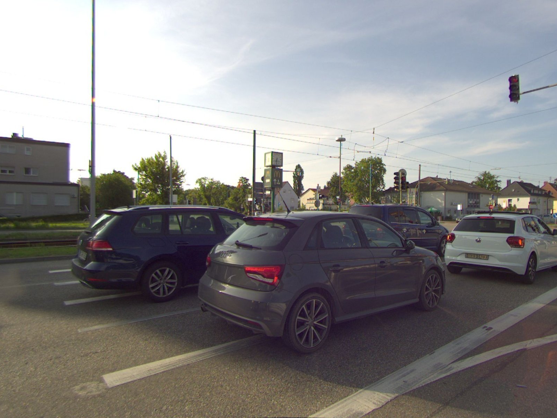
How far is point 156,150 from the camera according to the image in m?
54.7

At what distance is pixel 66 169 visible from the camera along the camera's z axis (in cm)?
5579

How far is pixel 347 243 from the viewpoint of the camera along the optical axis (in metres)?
4.01

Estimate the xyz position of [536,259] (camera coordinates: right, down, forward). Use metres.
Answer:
(5.73, 1.07, 7.41)

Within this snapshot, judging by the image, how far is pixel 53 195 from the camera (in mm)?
53920

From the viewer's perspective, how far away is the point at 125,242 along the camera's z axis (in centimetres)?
514

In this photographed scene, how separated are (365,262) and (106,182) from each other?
5082 cm

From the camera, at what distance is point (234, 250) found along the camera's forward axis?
3.66m

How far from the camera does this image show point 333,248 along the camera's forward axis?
380 cm

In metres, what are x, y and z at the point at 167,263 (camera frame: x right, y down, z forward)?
(-1.71, 0.81, 5.34)

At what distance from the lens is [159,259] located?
5.35 meters

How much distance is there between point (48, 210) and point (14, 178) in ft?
39.7

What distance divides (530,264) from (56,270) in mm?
9893

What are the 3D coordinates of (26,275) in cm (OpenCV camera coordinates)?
(-492, 124, 688)

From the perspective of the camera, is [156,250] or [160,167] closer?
[156,250]

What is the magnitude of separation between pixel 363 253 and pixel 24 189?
6155cm

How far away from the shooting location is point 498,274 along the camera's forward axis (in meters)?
7.44

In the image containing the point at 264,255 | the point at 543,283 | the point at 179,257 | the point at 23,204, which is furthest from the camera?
the point at 23,204

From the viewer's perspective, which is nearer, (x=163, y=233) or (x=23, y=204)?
(x=163, y=233)

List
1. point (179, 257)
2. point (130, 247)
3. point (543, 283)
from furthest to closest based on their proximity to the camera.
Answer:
1. point (543, 283)
2. point (179, 257)
3. point (130, 247)

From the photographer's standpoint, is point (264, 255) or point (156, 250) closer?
point (264, 255)

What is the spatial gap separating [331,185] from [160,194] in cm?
3633

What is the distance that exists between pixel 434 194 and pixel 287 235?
264 feet
